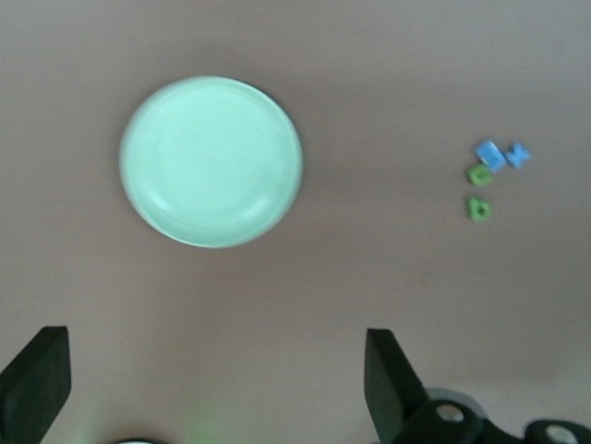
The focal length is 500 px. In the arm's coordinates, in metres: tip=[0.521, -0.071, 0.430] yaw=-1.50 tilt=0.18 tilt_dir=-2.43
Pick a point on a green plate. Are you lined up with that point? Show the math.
Green plate: at (211, 149)
Going straight down, the gripper lands at: (197, 135)
Error right in the image ~ 0.016 m
Error up in the image ~ -0.017 m
Image right, in the arm's axes = (cos(yaw), sin(yaw)) = (cos(-1.50), sin(-1.50)) = (0.071, -0.997)
Image up, in the arm's axes = (-sin(yaw), cos(yaw)) = (0.997, 0.071)
Move = error right * image right + error up * image up = 0.016 * (0.071, -0.997) + (-0.017) * (0.997, 0.071) = (-0.016, -0.017) m
Goal = tip + move = (0.521, -0.071) + (-0.016, -0.017) = (0.505, -0.088) m
Distance to move = sqrt((-0.016)**2 + (-0.017)**2) = 0.023 m
Lined up (within 0.02 m)? 0.023 >= 0.02, so no
